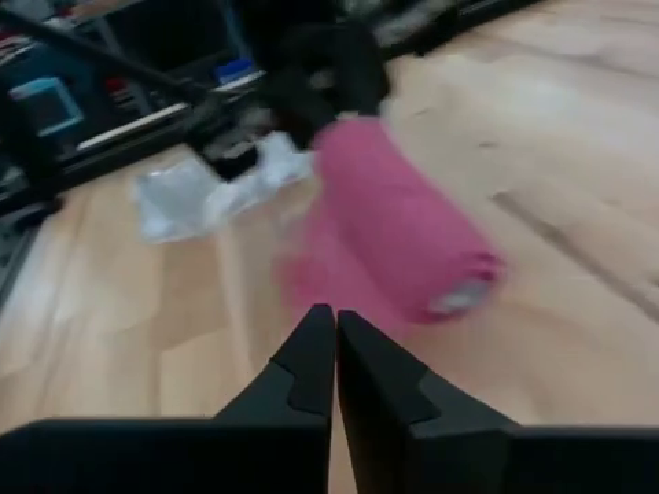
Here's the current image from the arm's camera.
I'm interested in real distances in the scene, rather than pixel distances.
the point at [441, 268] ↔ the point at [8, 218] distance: 20.8 inches
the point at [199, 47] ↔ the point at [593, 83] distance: 115.5 inches
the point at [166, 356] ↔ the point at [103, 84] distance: 84.2 inches
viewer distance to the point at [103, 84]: 78.0 inches
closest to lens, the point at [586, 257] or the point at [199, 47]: the point at [586, 257]
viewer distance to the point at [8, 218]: 19.3 inches
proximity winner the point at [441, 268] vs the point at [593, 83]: the point at [441, 268]
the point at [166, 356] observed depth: 9.9 inches
